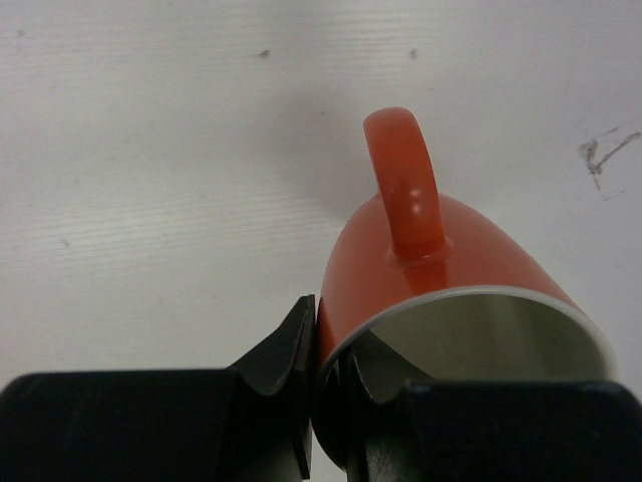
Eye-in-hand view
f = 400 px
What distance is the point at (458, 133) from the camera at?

It's roughly 221 mm from the lens.

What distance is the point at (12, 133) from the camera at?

It's roughly 203 mm from the lens.

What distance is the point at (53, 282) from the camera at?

It's roughly 244 mm from the lens.

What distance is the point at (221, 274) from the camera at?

It's roughly 250 mm from the lens.

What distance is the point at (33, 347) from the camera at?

It's roughly 266 mm from the lens.

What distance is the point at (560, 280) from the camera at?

It's roughly 274 mm from the lens.

